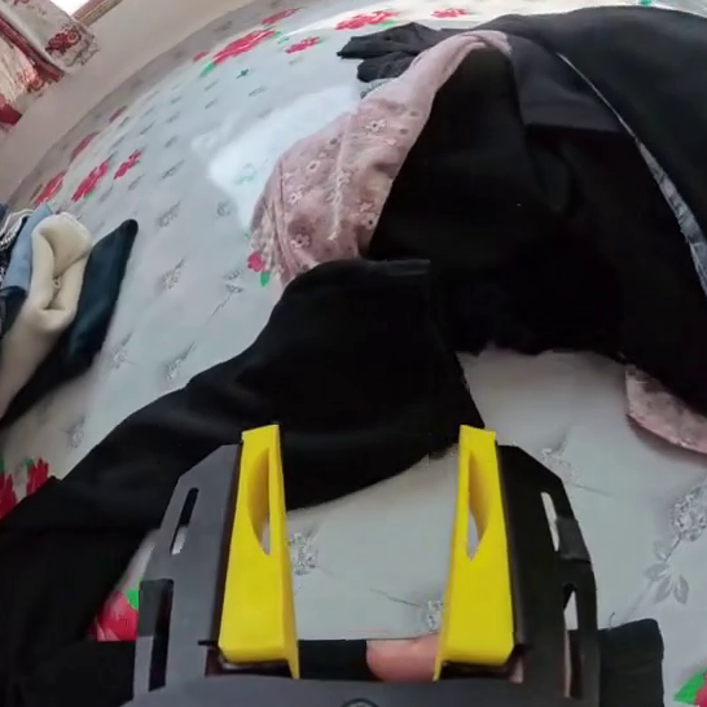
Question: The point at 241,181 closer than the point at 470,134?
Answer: No

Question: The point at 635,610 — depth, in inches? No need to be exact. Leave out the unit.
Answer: 9

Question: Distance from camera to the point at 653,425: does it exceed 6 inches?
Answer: Yes

